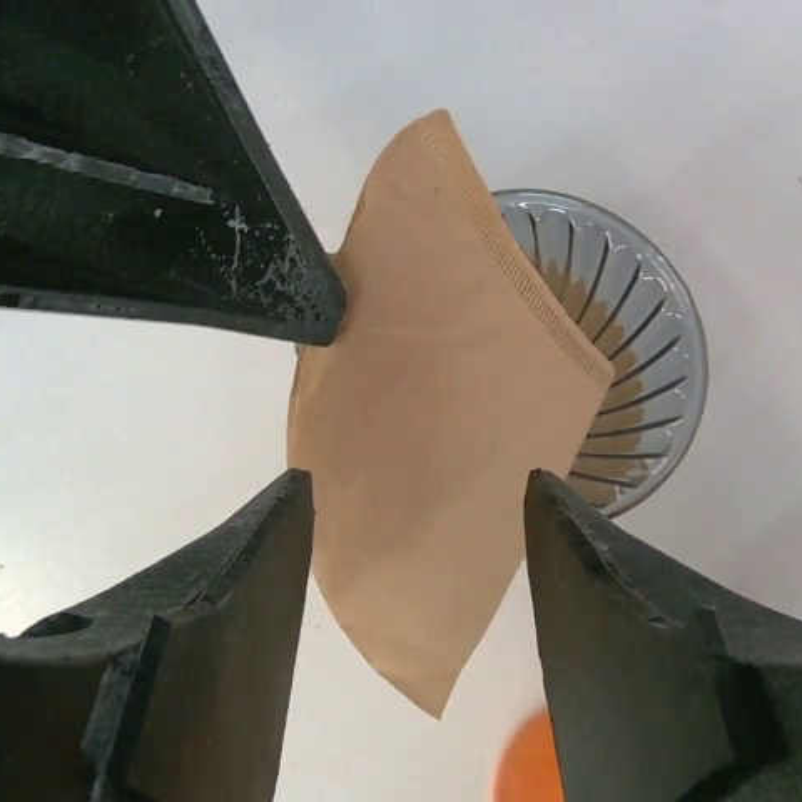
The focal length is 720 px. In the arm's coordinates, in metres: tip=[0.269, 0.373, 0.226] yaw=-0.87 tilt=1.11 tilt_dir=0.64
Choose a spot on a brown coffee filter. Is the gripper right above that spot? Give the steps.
Brown coffee filter: pixel (448, 396)
Going straight down, the gripper lands at: (406, 493)
Gap right in the image ≈ 0.009 m
Gap up in the image ≈ 0.024 m
Image right, in the arm's axes = (cos(yaw), sin(yaw)) = (cos(-0.87), sin(-0.87)) = (0.645, -0.764)
Image up, in the arm's axes = (-sin(yaw), cos(yaw)) = (0.764, 0.645)
Move = gap right · image right + gap up · image up = 0.009 · (0.645, -0.764) + 0.024 · (0.764, 0.645) = (0.024, 0.009) m
Goal = tip + move = (0.269, 0.373) + (0.024, 0.009) = (0.293, 0.382) m
Distance to move = √(0.024² + 0.009²) = 0.026 m
Lined up (within 0.02 m)? 0.026 ≥ 0.02, so no
